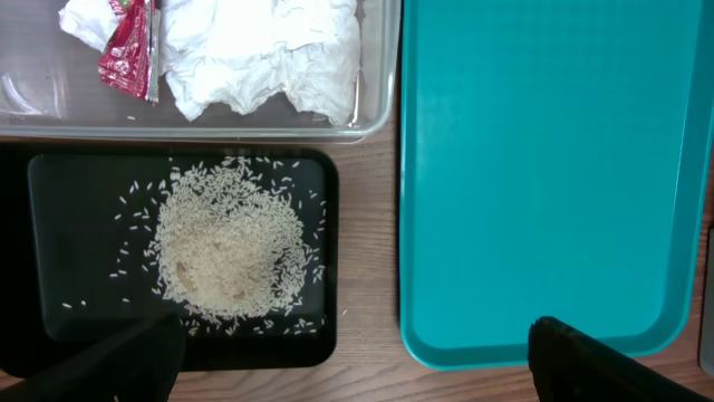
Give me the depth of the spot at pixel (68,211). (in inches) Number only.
12.1
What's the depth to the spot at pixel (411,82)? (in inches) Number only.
12.5
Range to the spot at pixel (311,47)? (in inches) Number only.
11.4
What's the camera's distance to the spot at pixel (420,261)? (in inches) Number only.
13.7
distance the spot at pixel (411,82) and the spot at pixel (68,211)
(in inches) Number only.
12.5
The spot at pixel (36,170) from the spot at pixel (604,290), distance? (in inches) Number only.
21.4
